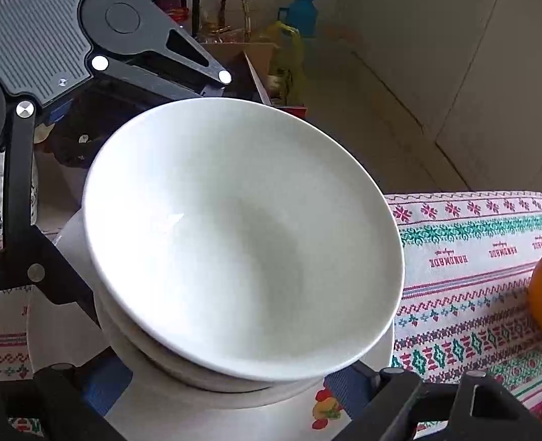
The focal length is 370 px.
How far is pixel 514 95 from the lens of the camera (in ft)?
2.757

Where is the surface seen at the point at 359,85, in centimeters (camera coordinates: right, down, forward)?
(39.7, -59.5, 155.1)

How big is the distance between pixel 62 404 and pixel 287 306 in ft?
0.266

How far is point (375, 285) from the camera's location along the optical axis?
0.117 meters

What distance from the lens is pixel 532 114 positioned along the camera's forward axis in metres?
0.794

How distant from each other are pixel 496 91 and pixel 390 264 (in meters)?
1.068

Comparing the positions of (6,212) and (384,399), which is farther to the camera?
(6,212)

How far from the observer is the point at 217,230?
0.454 feet

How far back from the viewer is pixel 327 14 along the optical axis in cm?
157.4

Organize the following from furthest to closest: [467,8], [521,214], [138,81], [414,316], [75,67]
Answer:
[467,8] > [521,214] > [414,316] > [138,81] > [75,67]

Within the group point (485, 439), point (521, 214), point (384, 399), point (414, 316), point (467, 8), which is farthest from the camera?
point (467, 8)

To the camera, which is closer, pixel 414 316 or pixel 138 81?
pixel 138 81

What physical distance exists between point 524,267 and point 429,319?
0.133 m

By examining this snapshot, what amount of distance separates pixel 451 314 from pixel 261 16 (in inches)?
62.66

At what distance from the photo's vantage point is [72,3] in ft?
0.421

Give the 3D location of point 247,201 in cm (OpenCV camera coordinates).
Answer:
(-0.9, -0.8, 14.5)

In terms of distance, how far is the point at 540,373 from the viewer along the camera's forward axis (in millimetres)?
219

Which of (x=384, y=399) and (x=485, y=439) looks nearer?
(x=485, y=439)

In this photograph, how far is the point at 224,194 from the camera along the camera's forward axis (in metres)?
0.142

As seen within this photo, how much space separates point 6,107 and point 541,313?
1.172 ft

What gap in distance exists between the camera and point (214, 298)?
127 mm

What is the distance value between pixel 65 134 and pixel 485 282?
922 mm

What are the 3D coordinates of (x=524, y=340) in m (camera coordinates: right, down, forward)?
(0.202, 0.086, 0.236)
